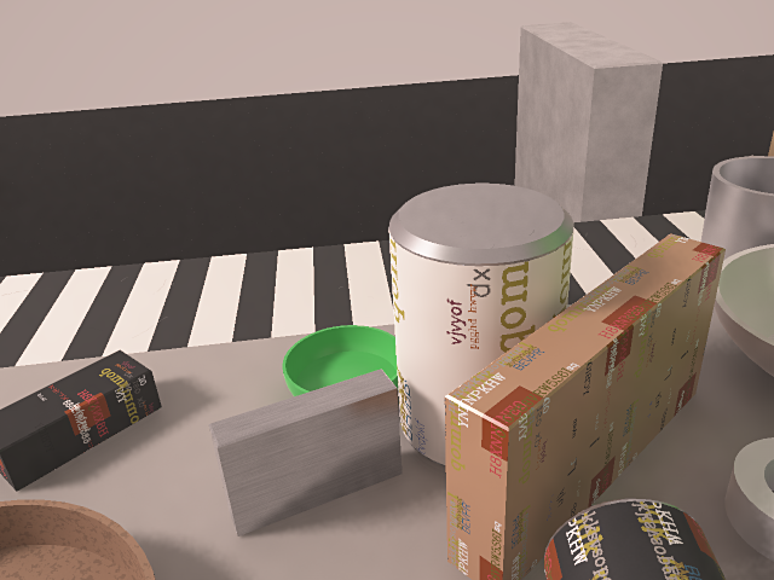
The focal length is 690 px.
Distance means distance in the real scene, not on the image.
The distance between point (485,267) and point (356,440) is 9cm.
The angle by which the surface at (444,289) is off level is 90°.
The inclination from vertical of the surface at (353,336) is 10°.
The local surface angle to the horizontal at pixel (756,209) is 89°.
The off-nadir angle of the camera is 61°.
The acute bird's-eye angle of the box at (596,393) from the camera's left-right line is 45°.
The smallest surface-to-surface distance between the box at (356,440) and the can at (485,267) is 1cm.
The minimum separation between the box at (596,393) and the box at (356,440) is 4cm.
